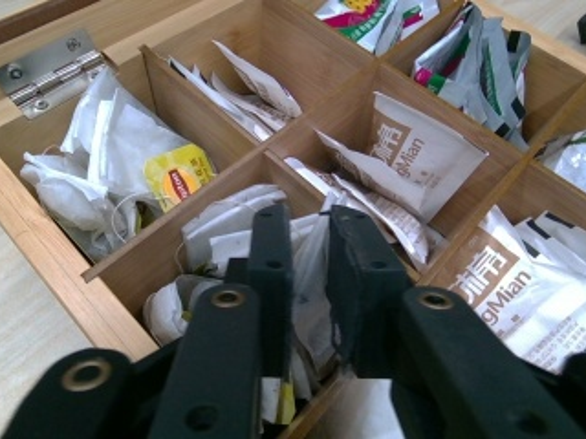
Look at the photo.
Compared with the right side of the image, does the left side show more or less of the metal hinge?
more
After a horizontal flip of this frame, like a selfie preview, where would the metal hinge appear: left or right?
right
